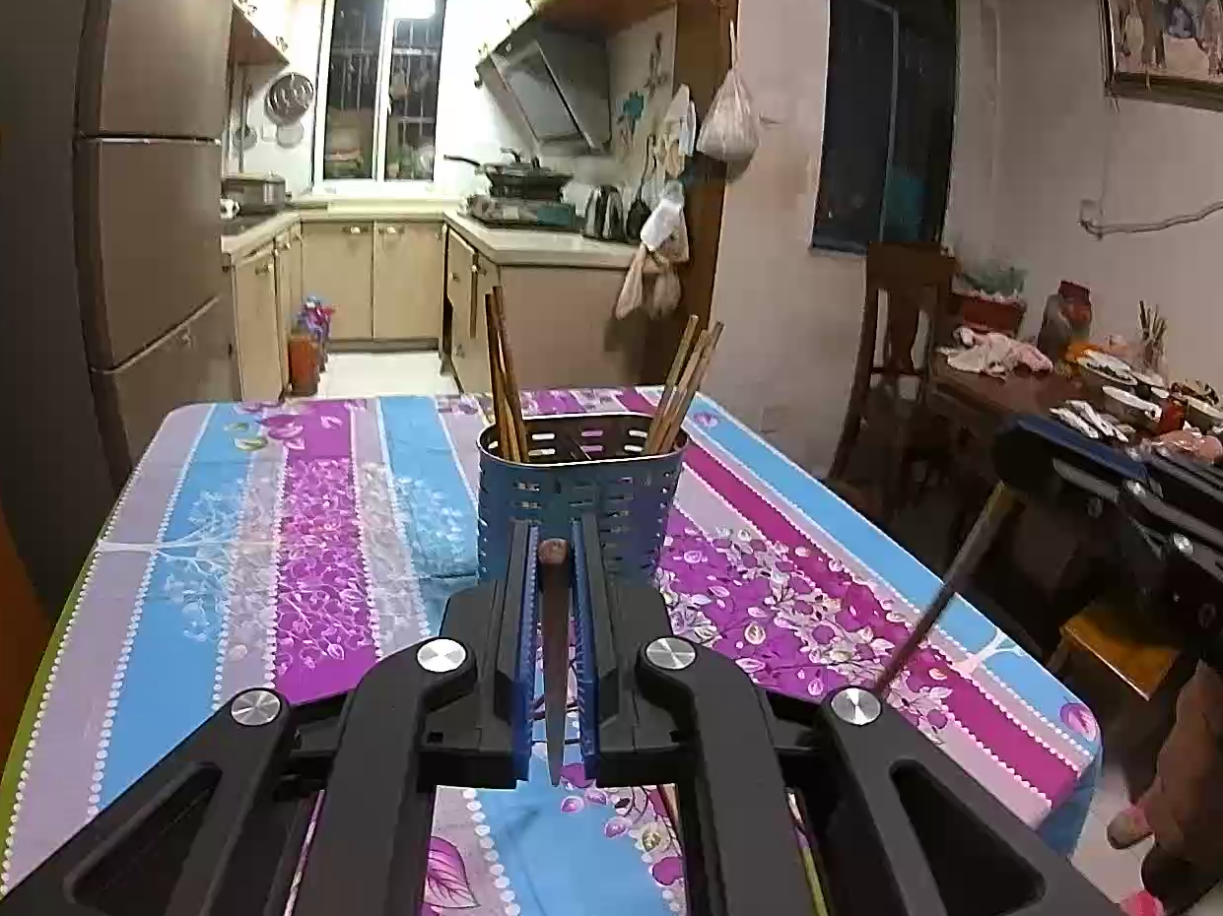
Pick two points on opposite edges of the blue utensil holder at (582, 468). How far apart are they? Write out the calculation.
Actual span: about 14.0 cm
Opposite edges: (478, 495), (673, 498)
Span in the image = sqrt((673 - 478)^2 + (498 - 495)^2) = 195 px
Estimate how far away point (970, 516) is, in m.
1.687
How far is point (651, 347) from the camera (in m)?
2.019
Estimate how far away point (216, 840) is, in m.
0.043
